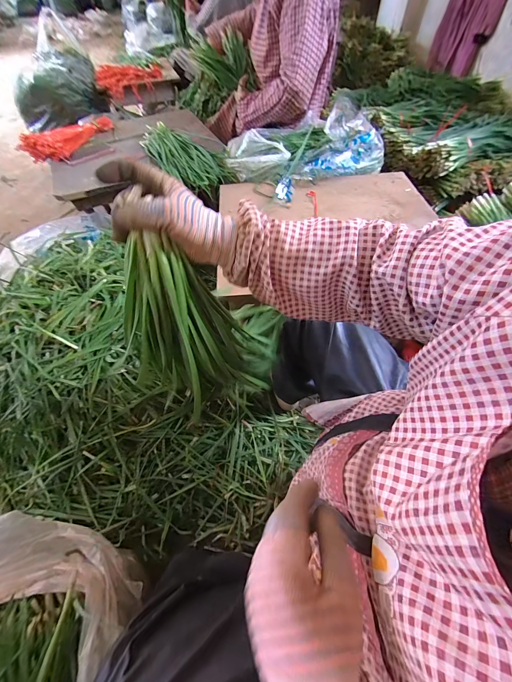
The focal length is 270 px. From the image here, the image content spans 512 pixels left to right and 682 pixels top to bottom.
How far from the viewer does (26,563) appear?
0.49 meters

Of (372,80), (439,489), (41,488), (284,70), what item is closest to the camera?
(439,489)

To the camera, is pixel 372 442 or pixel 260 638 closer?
pixel 260 638

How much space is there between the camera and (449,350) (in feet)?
0.74

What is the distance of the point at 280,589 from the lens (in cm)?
18.2

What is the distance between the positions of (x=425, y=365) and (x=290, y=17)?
1.14 metres

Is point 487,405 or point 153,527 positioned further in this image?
point 153,527

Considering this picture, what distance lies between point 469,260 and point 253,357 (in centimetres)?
32.7

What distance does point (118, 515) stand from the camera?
0.67 metres

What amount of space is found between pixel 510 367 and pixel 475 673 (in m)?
0.16

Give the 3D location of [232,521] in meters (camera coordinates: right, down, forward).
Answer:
(-0.057, 0.438, 0.676)

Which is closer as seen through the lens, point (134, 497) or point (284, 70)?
point (134, 497)

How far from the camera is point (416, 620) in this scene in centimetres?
16.6

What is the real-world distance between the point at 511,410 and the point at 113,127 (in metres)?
1.50

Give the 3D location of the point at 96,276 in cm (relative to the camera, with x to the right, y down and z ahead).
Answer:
(-44.1, -18.3, 73.7)

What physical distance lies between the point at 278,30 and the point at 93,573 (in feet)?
4.80

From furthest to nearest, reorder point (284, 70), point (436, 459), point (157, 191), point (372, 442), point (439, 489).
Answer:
point (284, 70), point (372, 442), point (157, 191), point (436, 459), point (439, 489)

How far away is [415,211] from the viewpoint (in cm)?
72.4

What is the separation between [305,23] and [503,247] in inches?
42.65

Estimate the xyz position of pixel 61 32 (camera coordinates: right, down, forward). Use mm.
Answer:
(-1186, -1887, 1545)

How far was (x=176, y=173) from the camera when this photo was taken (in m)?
0.85

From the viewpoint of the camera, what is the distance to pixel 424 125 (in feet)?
3.43

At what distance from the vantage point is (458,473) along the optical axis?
0.14 meters
